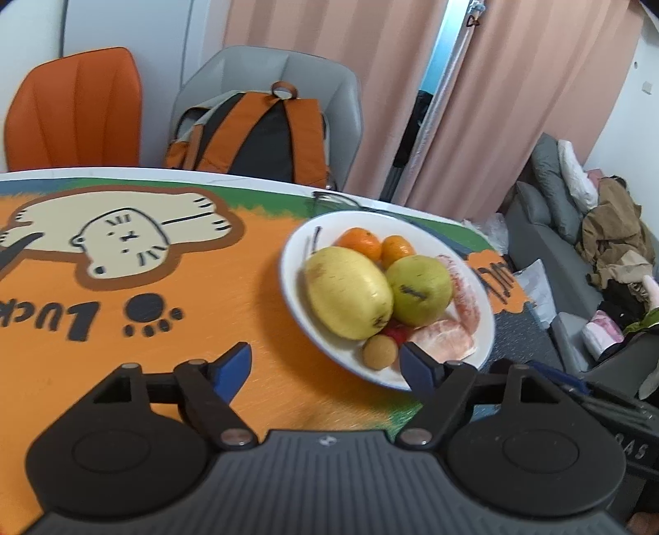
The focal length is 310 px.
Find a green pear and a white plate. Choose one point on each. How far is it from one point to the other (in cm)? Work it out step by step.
Green pear: at (420, 290), depth ~ 22.1 cm
White plate: at (297, 296), depth ~ 22.9 cm
Gap across the image ~ 9.2 cm
Depth gap = 22.9 - 22.1 = 0.8 cm
Distance = sqrt(gap across the image**2 + depth gap**2) = sqrt(9.2**2 + 0.8**2) = 9.2 cm
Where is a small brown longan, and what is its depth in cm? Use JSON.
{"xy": [379, 351], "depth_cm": 21.8}
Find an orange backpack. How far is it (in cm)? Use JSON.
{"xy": [255, 136], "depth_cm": 57.6}
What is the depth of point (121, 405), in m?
0.062
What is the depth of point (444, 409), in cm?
7.0
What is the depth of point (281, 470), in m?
0.050
